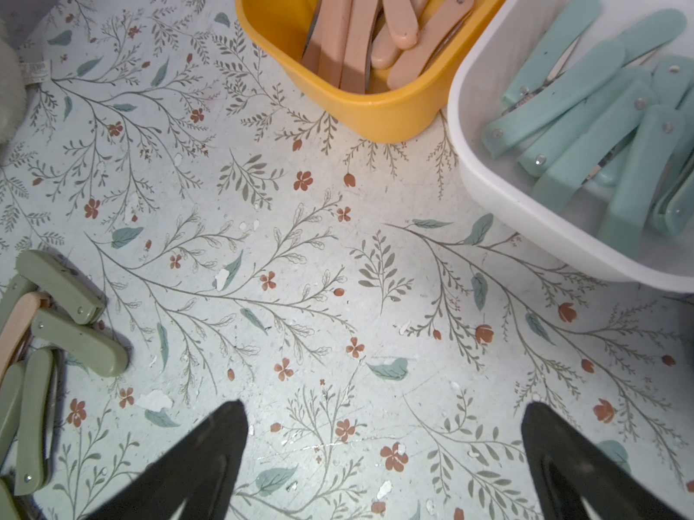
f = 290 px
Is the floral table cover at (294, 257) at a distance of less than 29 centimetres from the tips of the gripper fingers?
Yes.
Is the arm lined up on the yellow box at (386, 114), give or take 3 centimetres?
No.
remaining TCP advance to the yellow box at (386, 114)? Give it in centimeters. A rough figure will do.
13 centimetres.
